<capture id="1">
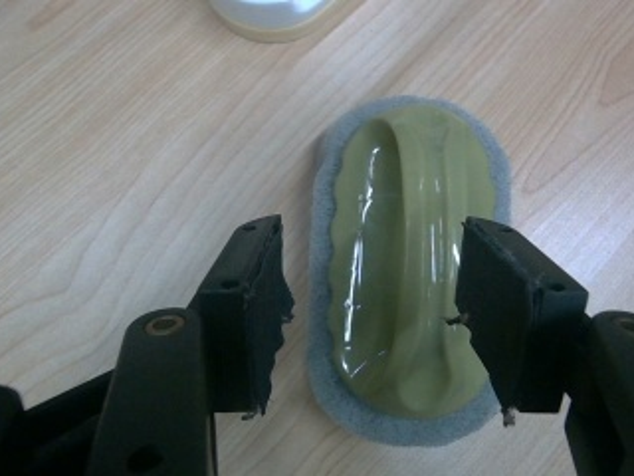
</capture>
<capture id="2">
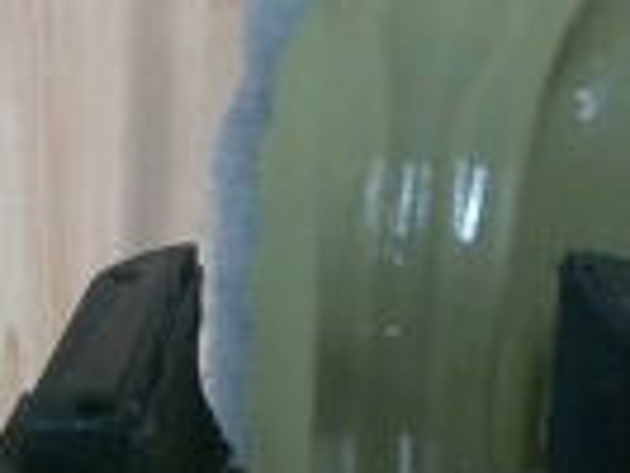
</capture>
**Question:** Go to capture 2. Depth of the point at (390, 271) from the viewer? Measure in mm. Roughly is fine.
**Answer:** roughly 127 mm

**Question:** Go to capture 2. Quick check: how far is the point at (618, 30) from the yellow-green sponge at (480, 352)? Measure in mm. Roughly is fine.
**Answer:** roughly 49 mm

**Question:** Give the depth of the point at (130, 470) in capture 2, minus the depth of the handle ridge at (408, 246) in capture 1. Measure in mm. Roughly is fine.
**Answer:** -58 mm

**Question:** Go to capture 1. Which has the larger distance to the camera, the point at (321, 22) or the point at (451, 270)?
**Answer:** the point at (321, 22)

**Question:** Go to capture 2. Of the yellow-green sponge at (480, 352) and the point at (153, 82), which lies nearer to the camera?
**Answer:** the yellow-green sponge at (480, 352)

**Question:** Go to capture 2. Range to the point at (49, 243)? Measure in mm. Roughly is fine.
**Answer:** roughly 235 mm

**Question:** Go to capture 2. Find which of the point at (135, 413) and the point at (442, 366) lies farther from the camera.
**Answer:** the point at (442, 366)

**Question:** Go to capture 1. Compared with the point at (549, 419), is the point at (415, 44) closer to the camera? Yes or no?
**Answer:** no

